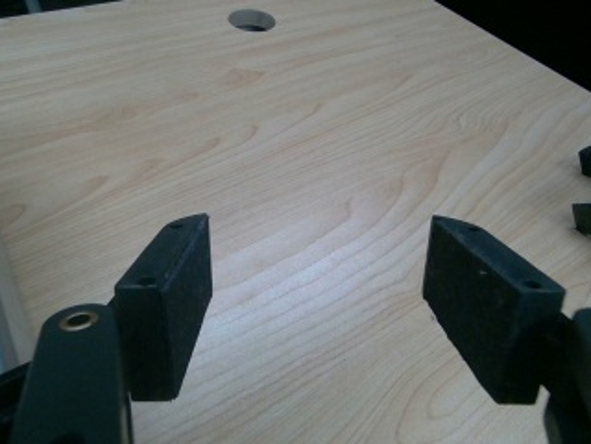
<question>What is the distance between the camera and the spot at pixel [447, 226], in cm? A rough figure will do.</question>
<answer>approximately 9 centimetres</answer>
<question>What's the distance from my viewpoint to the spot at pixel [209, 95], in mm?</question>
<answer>approximately 324 millimetres</answer>
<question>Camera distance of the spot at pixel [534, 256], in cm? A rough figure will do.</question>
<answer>approximately 27 centimetres</answer>
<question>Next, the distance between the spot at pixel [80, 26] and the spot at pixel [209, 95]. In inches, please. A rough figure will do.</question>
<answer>approximately 6 inches</answer>
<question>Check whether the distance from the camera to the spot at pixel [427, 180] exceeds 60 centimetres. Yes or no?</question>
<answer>no</answer>
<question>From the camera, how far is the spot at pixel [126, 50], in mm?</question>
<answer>approximately 346 millimetres</answer>
